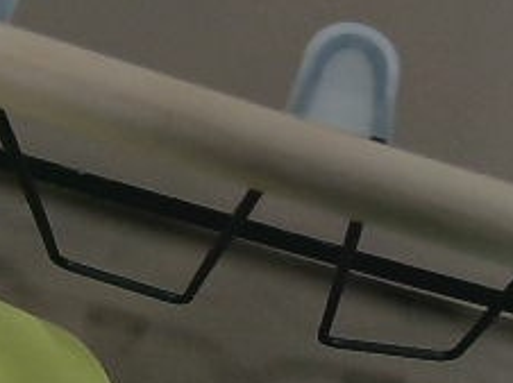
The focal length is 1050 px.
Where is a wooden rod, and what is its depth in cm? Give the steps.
Pixel: (259, 121)
Endpoints: (300, 198), (323, 127)
Span in pixels = sqrt((323 - 300)^2 + (198 - 127)^2) = 75 px
Actual span ≈ 1.2 cm
Distance = focal length * actual span / span in pixels = 1050 * 1.2 / 75 = 16.8 cm
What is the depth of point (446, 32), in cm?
41.6
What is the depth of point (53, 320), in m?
0.34
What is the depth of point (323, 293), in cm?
35.5
